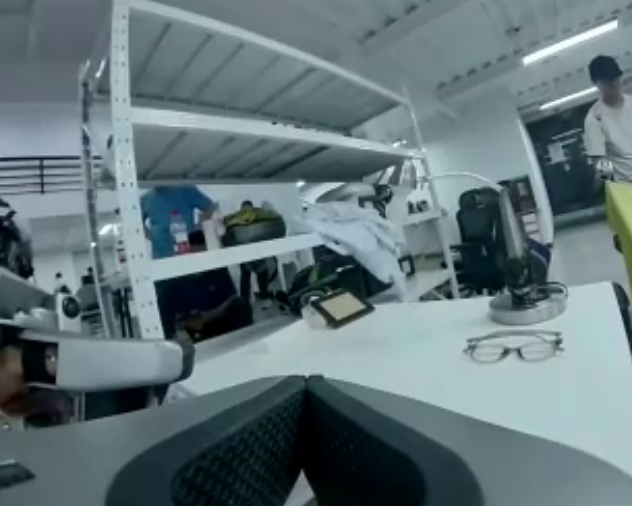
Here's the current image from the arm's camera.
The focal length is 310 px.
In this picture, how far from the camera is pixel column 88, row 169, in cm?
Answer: 108.4 cm
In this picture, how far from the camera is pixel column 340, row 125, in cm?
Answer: 230.0 cm
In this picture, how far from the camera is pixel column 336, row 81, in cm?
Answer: 159.7 cm
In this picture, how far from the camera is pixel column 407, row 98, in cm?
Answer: 206.7 cm
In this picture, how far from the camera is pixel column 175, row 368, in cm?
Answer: 16.8 cm
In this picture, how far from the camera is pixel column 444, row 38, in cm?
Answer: 287.0 cm
